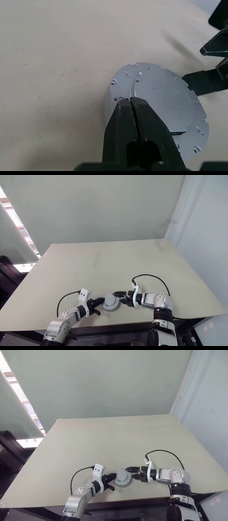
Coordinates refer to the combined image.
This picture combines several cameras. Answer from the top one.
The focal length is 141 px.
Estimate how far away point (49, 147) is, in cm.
10.7
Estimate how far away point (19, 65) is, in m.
0.132
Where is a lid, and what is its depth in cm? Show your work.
Location: (167, 103)
Opposite edges: (109, 85), (208, 129)
Span in pixels = √((208 − 109)² + (129 − 85)²) = 108 px
True span ≈ 9.4 cm
Distance = focal length × true span / span in pixels = 141 × 9.4 / 108 = 12.3 cm
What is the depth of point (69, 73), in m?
0.149
